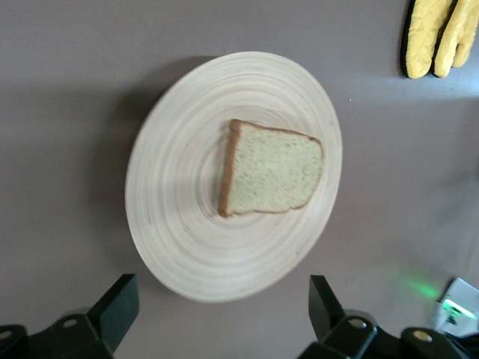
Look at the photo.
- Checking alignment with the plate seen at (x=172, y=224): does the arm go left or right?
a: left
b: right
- a
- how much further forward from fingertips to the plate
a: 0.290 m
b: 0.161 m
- b
